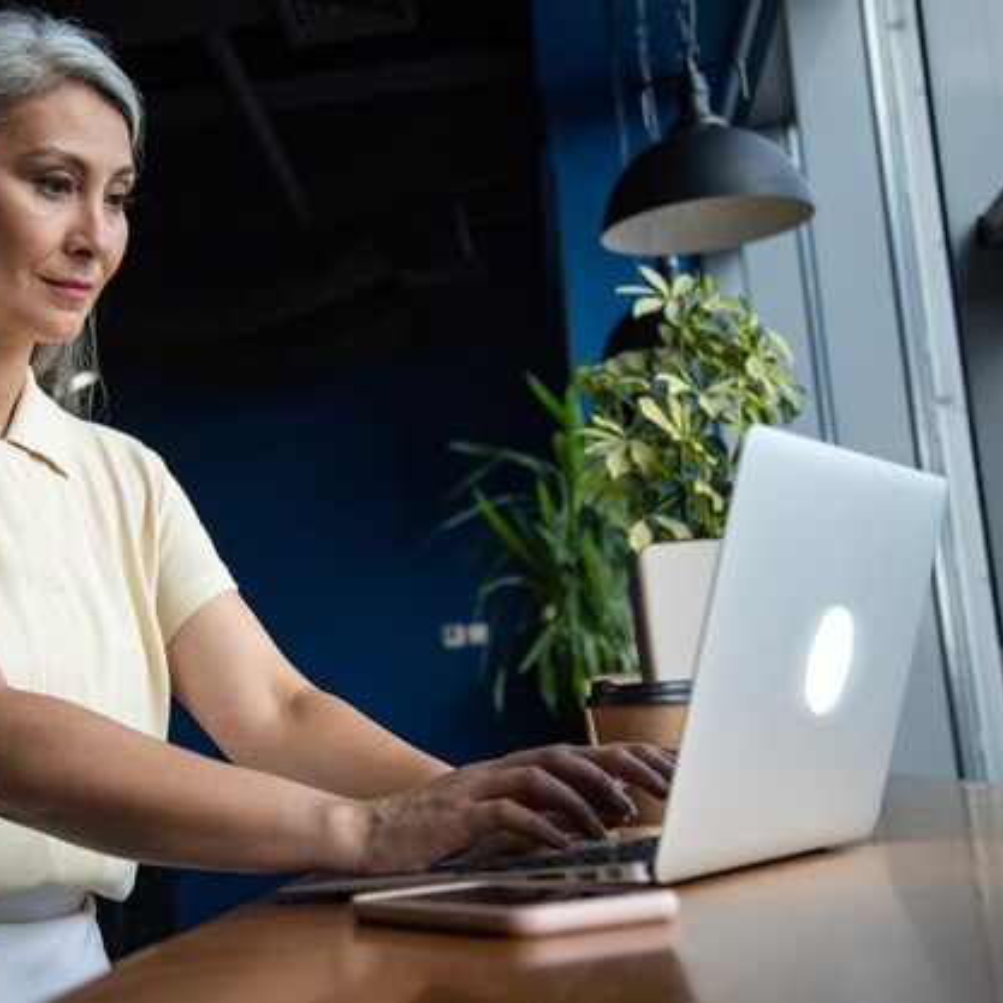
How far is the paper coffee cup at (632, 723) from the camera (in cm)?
169.2
